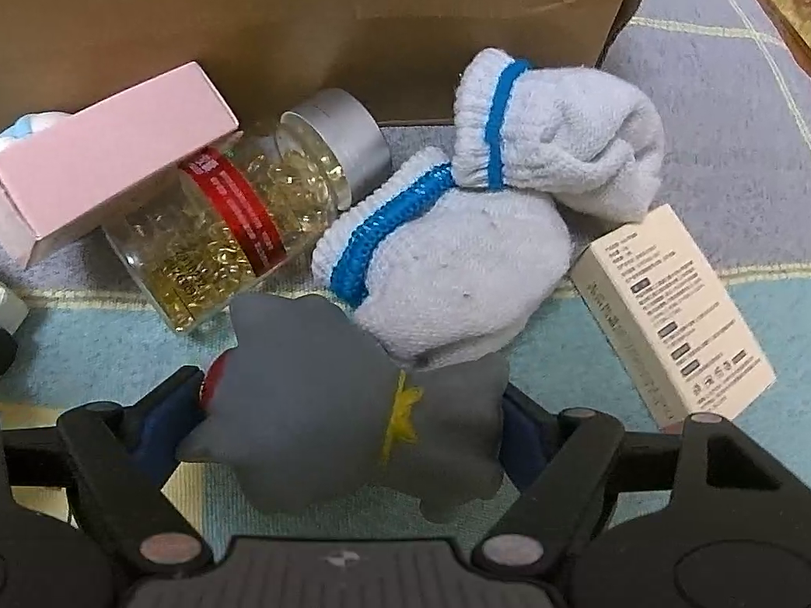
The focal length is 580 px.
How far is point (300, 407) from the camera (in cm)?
11.7
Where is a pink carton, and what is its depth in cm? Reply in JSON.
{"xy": [71, 175], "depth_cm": 14.8}
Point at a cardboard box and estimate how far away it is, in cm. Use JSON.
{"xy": [650, 288], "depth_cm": 17.4}
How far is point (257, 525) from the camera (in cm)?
16.5
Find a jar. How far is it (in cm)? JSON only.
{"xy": [248, 203], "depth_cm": 16.9}
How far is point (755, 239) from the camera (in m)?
0.21
